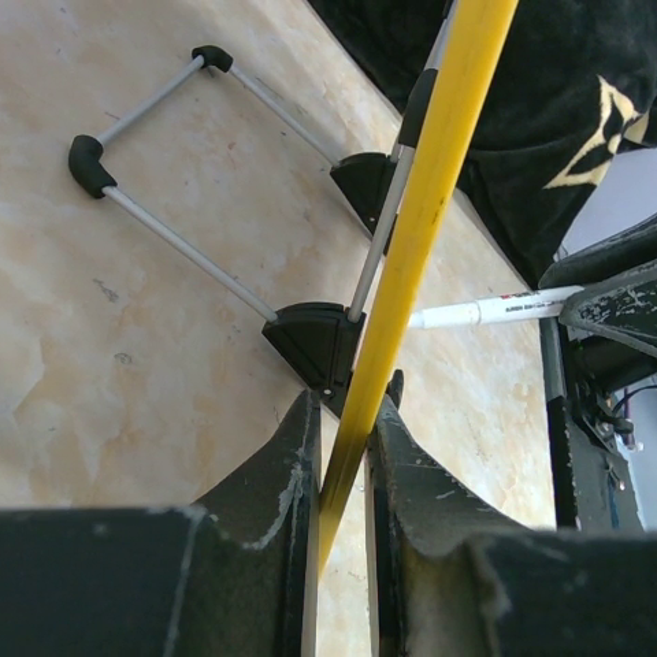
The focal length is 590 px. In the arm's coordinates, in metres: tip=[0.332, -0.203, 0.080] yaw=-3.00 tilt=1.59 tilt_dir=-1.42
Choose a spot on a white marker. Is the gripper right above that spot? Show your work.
White marker: at (523, 307)
Going straight down, the gripper lands at: (188, 497)
Gap right in the picture ~ 0.068 m
Gap up in the picture ~ 0.062 m
Picture right, in the arm's axes = (cos(yaw), sin(yaw)) = (cos(-3.00), sin(-3.00)) = (-0.990, -0.141)
Picture up, in the arm's axes = (-sin(yaw), cos(yaw)) = (0.141, -0.990)
Move = gap right * picture right + gap up * picture up = 0.068 * (-0.990, -0.141) + 0.062 * (0.141, -0.990) = (-0.059, -0.071) m
Goal = tip + move = (0.332, -0.203) + (-0.059, -0.071) = (0.273, -0.274) m
Distance to move = sqrt((-0.059)**2 + (-0.071)**2) = 0.092 m
Lined up (within 0.02 m)? 0.092 >= 0.02, so no
